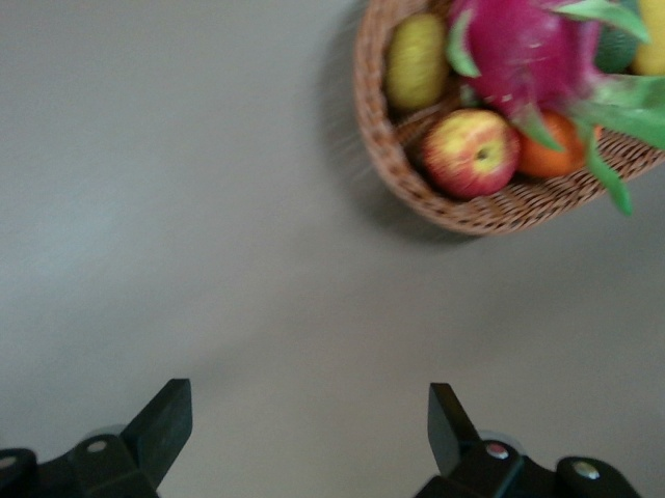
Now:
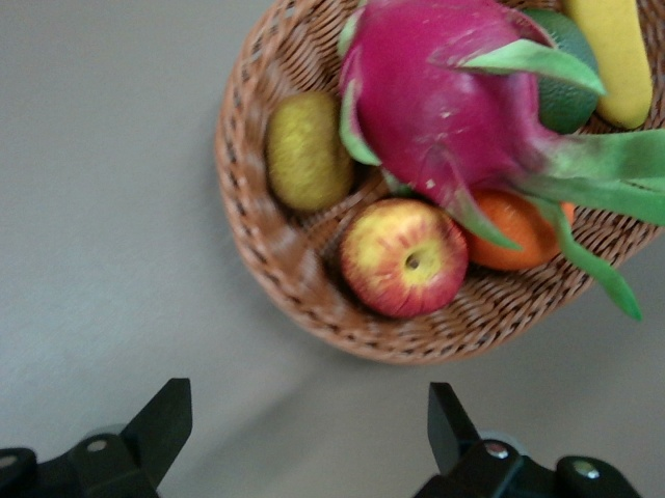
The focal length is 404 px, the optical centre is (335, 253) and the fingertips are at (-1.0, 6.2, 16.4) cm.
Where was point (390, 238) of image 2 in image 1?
[471, 134]
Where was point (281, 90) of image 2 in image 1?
[399, 11]
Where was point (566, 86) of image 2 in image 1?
[616, 39]
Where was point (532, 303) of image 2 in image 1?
[554, 202]
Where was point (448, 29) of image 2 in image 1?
out of view
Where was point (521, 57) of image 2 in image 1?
[597, 10]
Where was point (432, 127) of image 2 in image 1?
[522, 53]
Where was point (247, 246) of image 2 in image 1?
[365, 126]
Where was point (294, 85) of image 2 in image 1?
[407, 9]
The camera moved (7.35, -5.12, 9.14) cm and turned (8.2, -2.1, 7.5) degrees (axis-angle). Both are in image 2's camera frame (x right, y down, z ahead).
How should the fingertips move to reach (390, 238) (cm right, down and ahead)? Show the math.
Match in image 1: (471, 134)
Lens distortion: small
Without the rotation = (471, 134) rotated by (-8.2, 2.1, -7.5) degrees = (470, 176)
Parallax in x = 470 - 390 = 80 px
Pixels from centre = 470 - 335 = 135 px
Depth = (focal length * move right - pixels from centre * move ahead) / parallax = (404 * 7.35 - 135 * 9.14) / 80 = (2969.4 - 1233.9) / 80 = 1735.5 / 80 = 21.7 cm
Right of the camera = (x - centre x) * depth / focal length = (390 - 335) * 21.7 / 404 = 3.0 cm
Down from the camera = (y - centre y) * depth / focal length = (238 - 253) * 21.7 / 404 = -0.8 cm
From the fingertips = (right, down, depth) - fingertips = (3.0, -0.8, 21.7) - (-1.0, 6.2, 16.4) = (4.0, -7.0, 5.3) cm
Between the fingers? no
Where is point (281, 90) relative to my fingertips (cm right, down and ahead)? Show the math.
Match in image 1: (399, 11)
Lens distortion: small
Without the rotation = (399, 11) rotated by (-8.2, 2.1, -7.5) degrees = (383, 76)
Parallax in x = 383 - 281 = 102 px
Pixels from centre = 383 - 335 = 48 px
Depth = (focal length * move right - pixels from centre * move ahead) / parallax = (404 * 7.35 - 48 * 9.14) / 102 = (2969.4 - 438.72) / 102 = 2530.68 / 102 = 24.8 cm
Right of the camera = (x - centre x) * depth / focal length = (281 - 335) * 24.8 / 404 = -3.3 cm
Down from the camera = (y - centre y) * depth / focal length = (90 - 253) * 24.8 / 404 = -10.0 cm
From the fingertips = (right, down, depth) - fingertips = (-3.3, -10.0, 24.8) - (-1.0, 6.2, 16.4) = (-2.3, -16.2, 8.4) cm
Between the fingers? no
